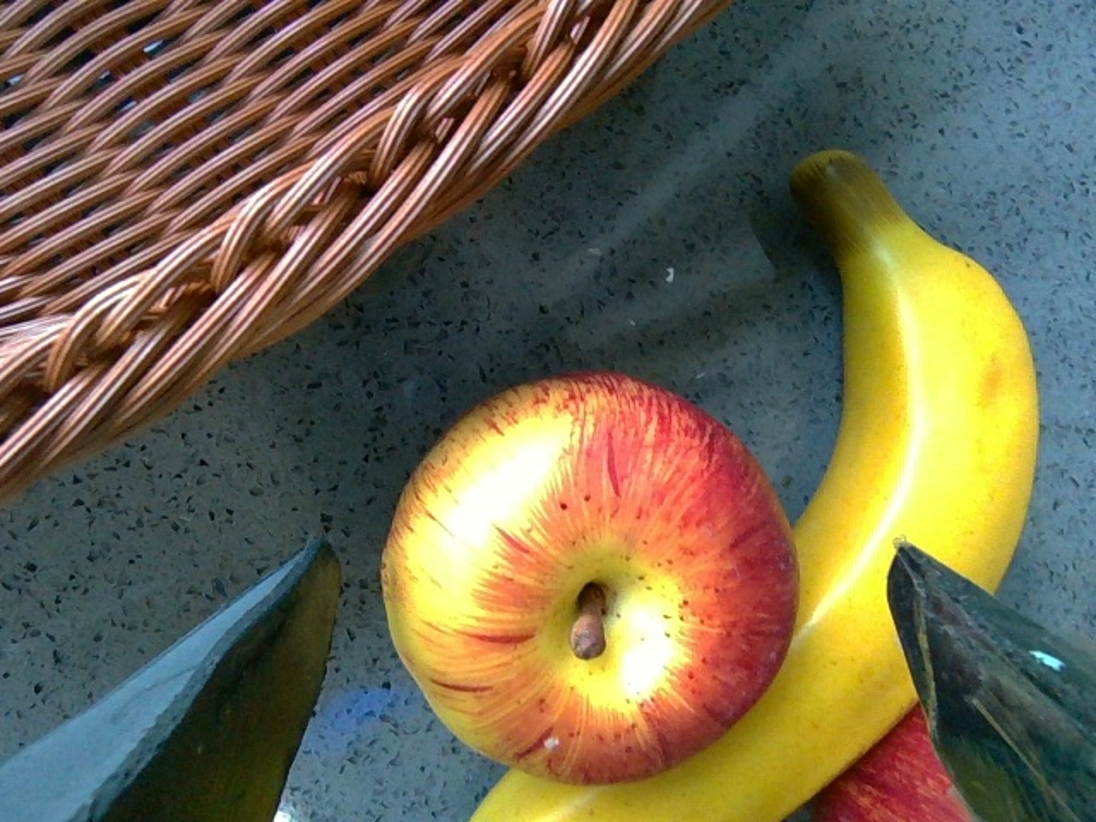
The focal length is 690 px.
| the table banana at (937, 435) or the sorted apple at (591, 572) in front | The sorted apple |
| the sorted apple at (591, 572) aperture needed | 6.5 centimeters |
